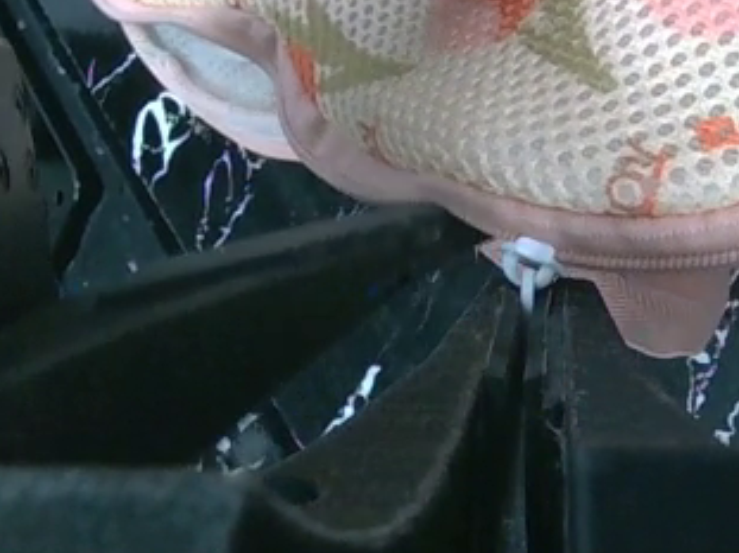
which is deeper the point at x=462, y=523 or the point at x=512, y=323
Of the pair the point at x=462, y=523 and the point at x=512, y=323, the one farther out is the point at x=512, y=323.
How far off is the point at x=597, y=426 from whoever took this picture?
From where the picture was taken, the point at x=597, y=426 is about 87 millimetres away.
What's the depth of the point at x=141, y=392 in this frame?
Looking through the camera, the point at x=141, y=392 is about 108 millimetres away.
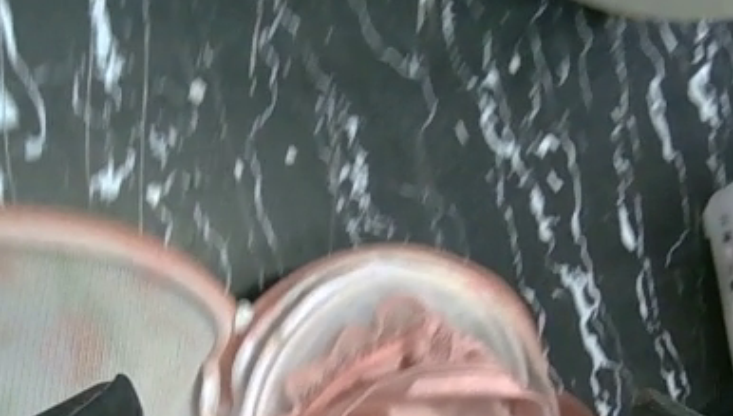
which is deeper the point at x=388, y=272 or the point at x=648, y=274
Of the pair the point at x=388, y=272 and the point at x=648, y=274, the one farther out is the point at x=648, y=274.
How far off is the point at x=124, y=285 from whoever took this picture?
From where the picture was taken, the point at x=124, y=285 is about 303 millimetres away.
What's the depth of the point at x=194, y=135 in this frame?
Looking through the camera, the point at x=194, y=135 is about 346 millimetres away.
